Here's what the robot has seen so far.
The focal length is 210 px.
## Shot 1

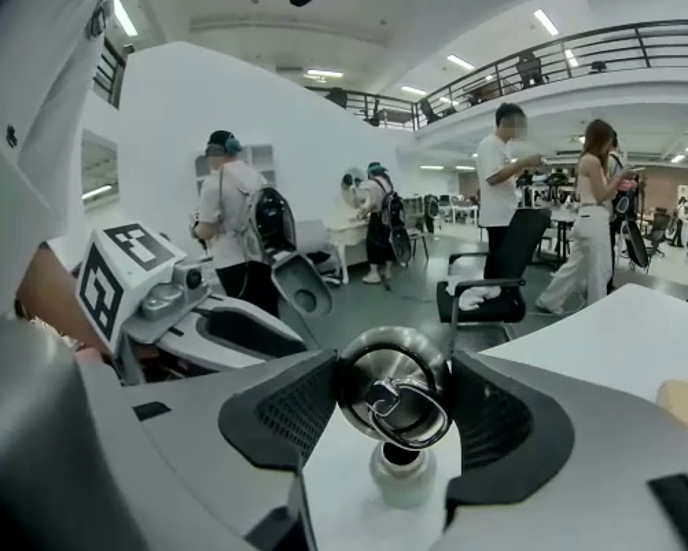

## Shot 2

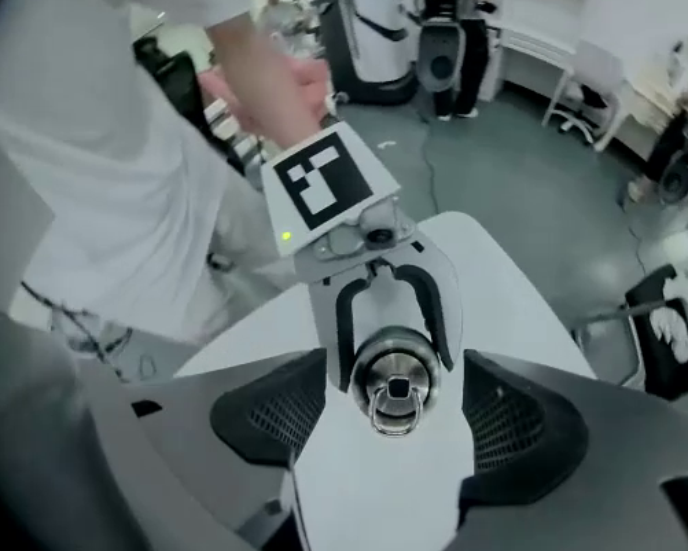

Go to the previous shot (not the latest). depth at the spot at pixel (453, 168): 3.85 m.
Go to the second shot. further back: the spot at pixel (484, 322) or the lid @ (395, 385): The spot at pixel (484, 322).
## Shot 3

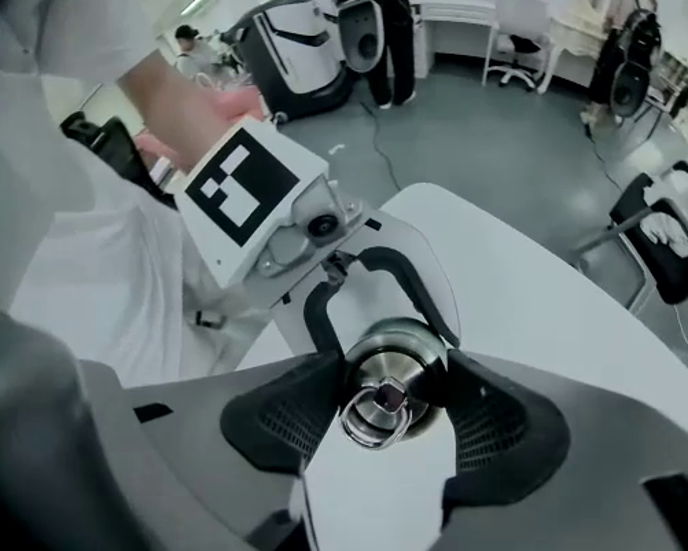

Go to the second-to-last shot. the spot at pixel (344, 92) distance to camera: 1.61 m.
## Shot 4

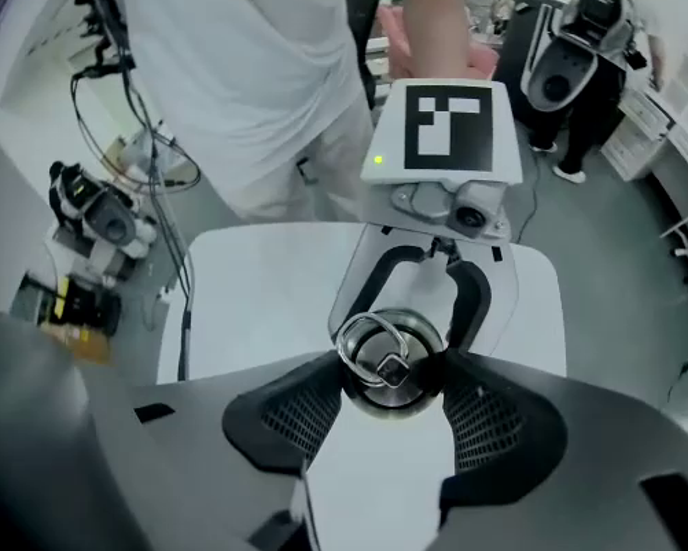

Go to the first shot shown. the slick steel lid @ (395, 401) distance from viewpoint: 0.09 m.
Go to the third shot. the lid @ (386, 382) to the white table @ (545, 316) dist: 0.23 m.
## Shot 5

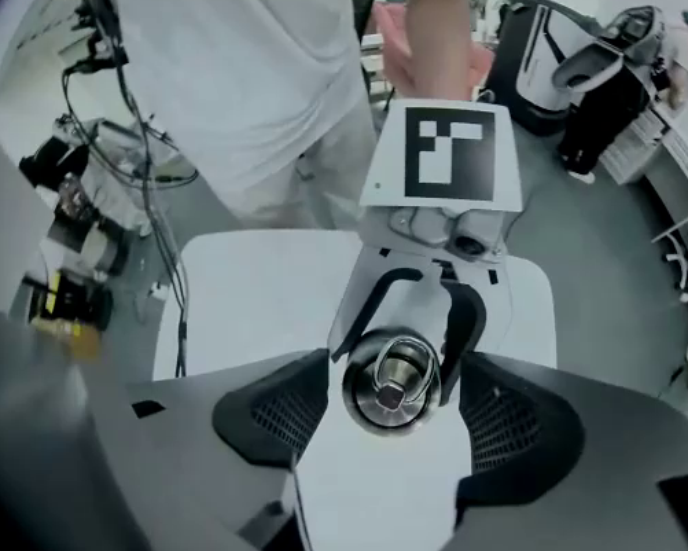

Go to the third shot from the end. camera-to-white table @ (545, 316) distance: 0.17 m.
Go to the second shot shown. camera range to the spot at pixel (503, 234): 0.96 m.
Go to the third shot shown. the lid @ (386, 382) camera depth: 0.08 m.
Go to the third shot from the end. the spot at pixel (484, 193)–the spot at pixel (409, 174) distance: 0.48 m.
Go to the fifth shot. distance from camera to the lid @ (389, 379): 0.09 m.
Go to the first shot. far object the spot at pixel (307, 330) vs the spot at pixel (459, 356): The spot at pixel (307, 330).
